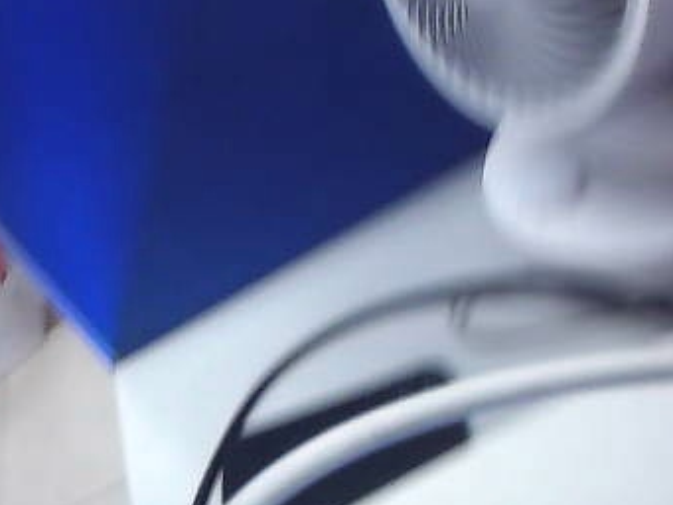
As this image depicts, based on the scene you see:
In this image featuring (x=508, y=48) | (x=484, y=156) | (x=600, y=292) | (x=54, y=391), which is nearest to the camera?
(x=508, y=48)

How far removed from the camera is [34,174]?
59.4 centimetres

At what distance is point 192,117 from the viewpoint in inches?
23.70

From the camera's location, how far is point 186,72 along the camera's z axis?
0.582m

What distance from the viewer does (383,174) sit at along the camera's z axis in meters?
0.673

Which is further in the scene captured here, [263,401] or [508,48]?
[263,401]

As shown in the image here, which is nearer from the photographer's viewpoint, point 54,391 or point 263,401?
point 263,401

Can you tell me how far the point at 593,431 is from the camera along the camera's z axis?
475mm

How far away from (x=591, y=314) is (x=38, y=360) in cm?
150.0

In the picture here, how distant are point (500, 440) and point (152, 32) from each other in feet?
1.055

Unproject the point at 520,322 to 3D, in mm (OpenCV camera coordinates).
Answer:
(118, 46, 597)

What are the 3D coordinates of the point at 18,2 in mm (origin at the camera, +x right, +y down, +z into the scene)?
(-189, -149, 528)

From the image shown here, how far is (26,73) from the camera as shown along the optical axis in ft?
1.817

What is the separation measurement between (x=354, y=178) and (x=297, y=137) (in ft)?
0.194

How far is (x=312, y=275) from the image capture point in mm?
711

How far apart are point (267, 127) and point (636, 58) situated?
27.5 cm

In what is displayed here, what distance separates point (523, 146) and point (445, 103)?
6.9 cm

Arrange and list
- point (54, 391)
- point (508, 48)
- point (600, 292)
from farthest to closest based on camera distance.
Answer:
point (54, 391) → point (600, 292) → point (508, 48)

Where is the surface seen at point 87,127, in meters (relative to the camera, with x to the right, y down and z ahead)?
(-0.164, -0.083, 0.585)

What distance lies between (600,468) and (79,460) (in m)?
1.284

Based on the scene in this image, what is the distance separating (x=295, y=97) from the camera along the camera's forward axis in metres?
0.615

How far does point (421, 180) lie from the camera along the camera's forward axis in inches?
26.97

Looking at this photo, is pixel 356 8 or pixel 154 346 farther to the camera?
pixel 154 346
